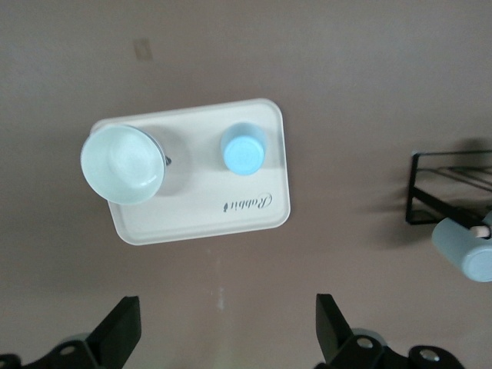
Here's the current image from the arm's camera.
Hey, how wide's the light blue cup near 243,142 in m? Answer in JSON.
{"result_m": 0.060}
